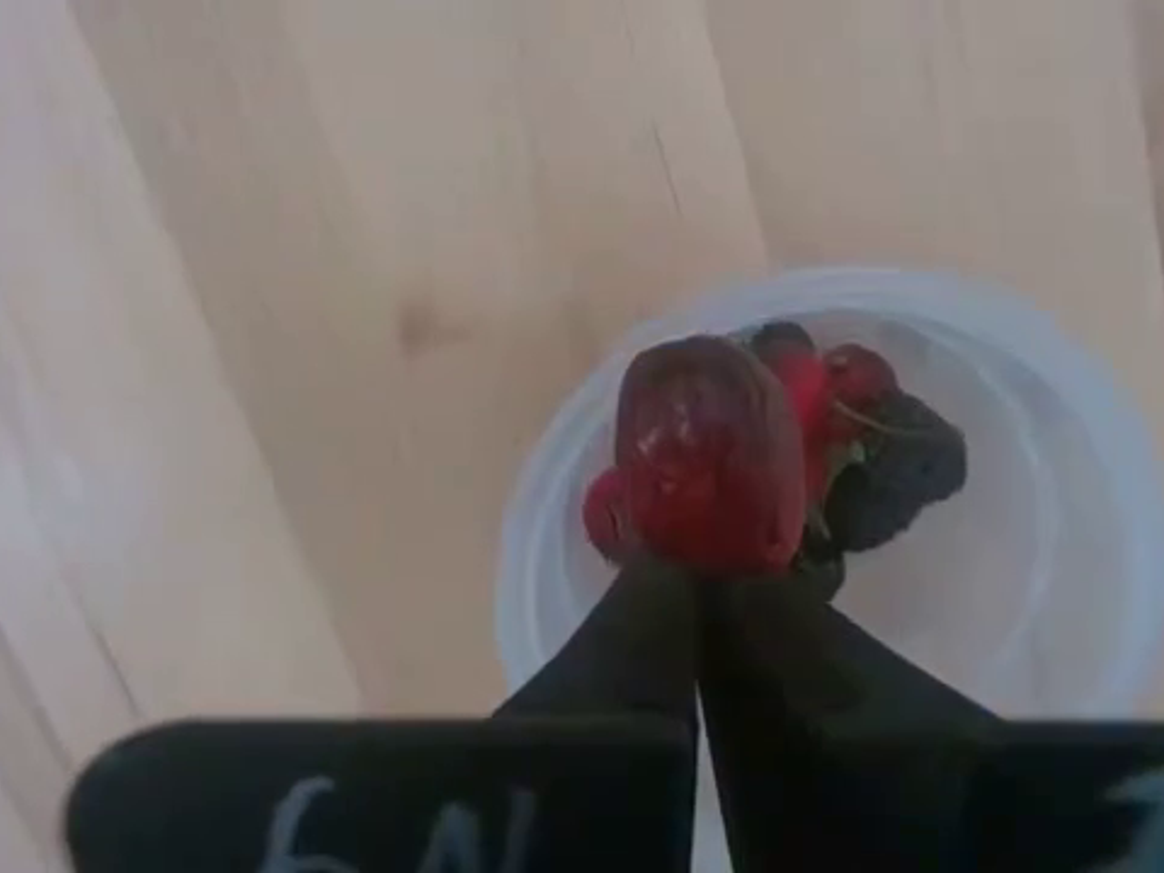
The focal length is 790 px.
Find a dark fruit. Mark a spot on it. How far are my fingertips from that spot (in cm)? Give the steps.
Where the fingertips would meet: at (702, 569), depth: about 10.9 cm
Dark fruit: at (910, 474), depth: about 17.1 cm
Forward = object depth - fingertip depth = 17.1 - 10.9 = 6.2 cm
Right of the fingertips: about 5.1 cm
Down from the fingertips: about -1.0 cm
Total distance = sqrt(forward^2 + right^2 + down^2) = sqrt(6.2^2 + 5.1^2 + (-1.0)^2) = 8.1 cm
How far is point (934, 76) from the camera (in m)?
0.18
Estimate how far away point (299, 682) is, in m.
0.22
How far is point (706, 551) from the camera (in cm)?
9.2
